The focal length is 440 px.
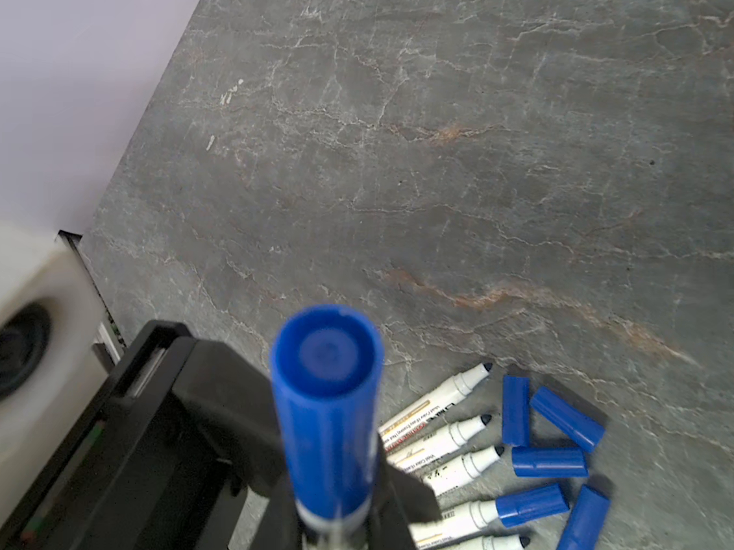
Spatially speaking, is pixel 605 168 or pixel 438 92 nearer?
pixel 605 168

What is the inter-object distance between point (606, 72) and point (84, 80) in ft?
1.862

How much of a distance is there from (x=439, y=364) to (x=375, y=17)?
0.274m

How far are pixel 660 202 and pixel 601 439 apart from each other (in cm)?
11.9

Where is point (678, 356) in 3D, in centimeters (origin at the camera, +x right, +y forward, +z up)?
(14.9, 22.8, -3.6)

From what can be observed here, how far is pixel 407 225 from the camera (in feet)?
1.031

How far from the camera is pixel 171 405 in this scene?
12.7 centimetres

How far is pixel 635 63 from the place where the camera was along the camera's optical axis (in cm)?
25.8

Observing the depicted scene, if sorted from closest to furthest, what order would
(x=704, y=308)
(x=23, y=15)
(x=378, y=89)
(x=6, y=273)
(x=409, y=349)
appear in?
1. (x=6, y=273)
2. (x=704, y=308)
3. (x=409, y=349)
4. (x=378, y=89)
5. (x=23, y=15)

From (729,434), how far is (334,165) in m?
0.282

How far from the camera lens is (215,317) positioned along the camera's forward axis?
40.2 centimetres

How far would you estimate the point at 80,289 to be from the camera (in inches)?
3.02

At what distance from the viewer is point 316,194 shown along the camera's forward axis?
363 millimetres

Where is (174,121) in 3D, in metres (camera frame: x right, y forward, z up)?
(-0.233, 0.499, 0.174)

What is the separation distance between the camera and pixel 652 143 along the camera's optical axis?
247 millimetres

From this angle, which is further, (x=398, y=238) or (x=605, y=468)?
(x=398, y=238)

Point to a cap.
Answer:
[326, 412]

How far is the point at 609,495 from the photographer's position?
23.3cm
